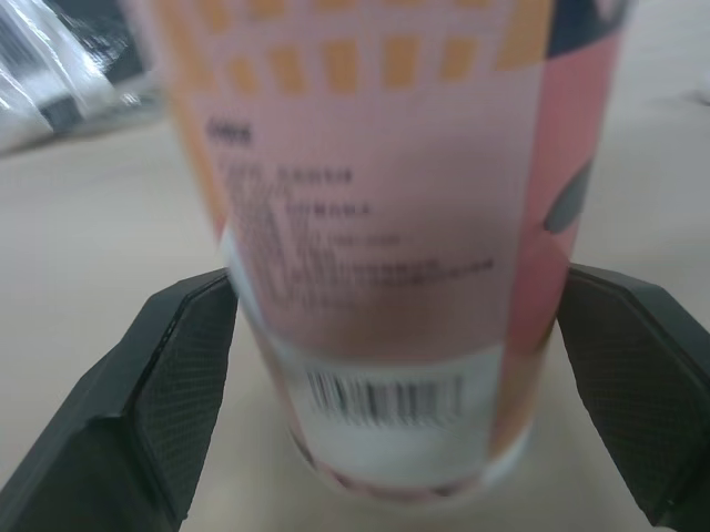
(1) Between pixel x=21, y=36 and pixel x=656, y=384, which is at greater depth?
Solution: pixel x=21, y=36
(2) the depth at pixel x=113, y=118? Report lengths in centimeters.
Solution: roughly 29.5 cm
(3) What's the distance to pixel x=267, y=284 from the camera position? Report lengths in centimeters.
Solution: roughly 6.2 cm
